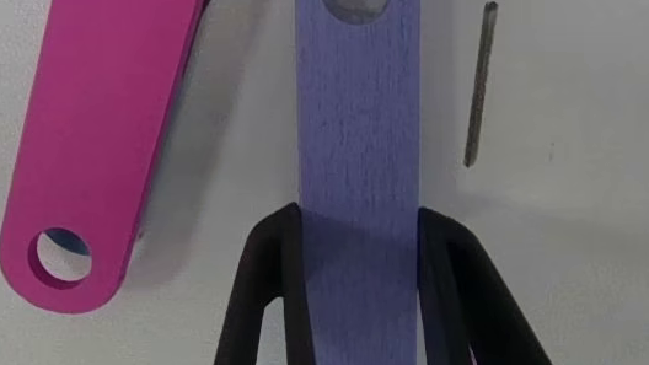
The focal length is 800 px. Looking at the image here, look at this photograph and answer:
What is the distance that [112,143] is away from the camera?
0.388ft

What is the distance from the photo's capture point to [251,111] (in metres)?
0.127

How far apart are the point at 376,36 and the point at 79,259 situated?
0.060 m

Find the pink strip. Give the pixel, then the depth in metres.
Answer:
(111, 63), 0.116 metres

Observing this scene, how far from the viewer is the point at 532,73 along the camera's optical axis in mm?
126

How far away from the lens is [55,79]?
0.382ft

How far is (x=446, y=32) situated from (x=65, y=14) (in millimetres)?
56

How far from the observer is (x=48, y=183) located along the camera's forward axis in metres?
0.120

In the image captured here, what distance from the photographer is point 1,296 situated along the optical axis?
0.132 metres

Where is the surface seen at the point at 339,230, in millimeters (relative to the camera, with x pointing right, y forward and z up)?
(2, 118, -7)

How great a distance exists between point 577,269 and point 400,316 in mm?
33

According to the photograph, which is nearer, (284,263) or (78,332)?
(284,263)

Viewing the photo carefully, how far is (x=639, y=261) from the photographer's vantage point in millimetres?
132

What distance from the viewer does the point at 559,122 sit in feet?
0.417

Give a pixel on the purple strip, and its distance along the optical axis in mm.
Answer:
(358,197), 118 mm

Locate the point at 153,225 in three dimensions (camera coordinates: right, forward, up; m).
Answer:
(-0.028, 0.130, -0.007)

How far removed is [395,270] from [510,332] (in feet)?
0.082
